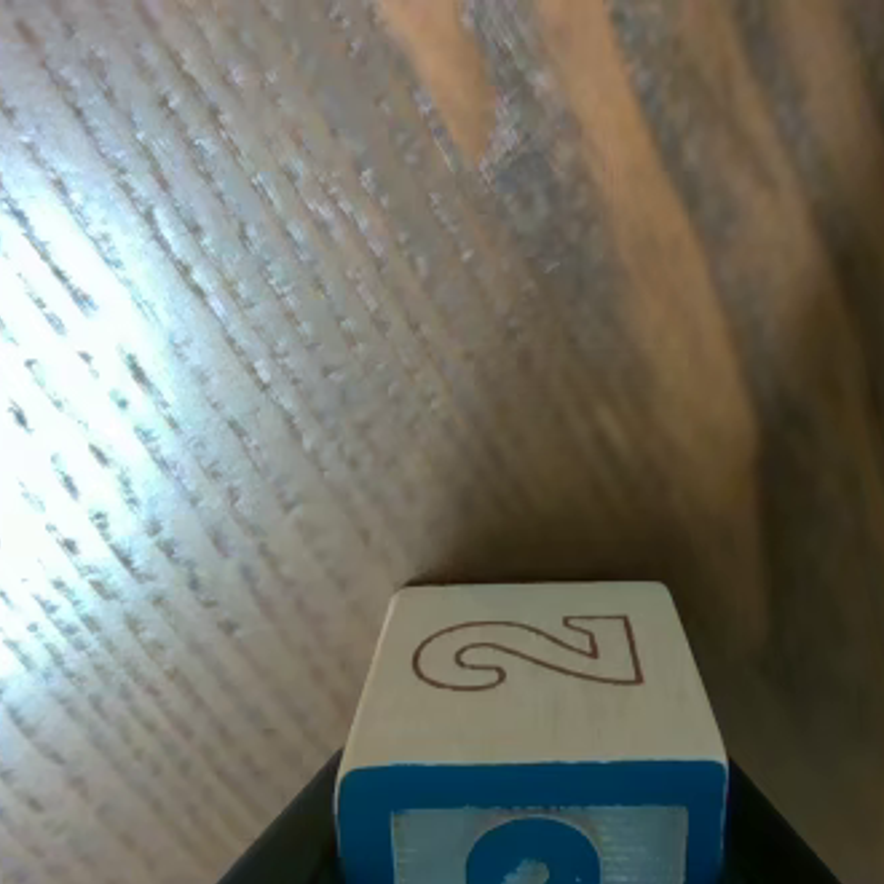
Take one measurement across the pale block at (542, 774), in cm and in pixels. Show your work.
True size ≈ 3.0 cm
Opposite edges: (341, 774), (724, 774)
Apparent size = 724 - 341 = 383 px
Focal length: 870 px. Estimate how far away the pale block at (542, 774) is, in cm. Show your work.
Depth = focal length * true size / apparent size = 870 * 3.0 / 383 = 6.8 cm
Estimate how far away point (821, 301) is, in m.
0.09
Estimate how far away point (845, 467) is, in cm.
9.3
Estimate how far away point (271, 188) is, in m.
0.08
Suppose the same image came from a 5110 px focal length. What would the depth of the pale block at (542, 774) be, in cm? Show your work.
Depth = focal length * true size / apparent size = 5110 * 3.0 / 383 = 40.0 cm
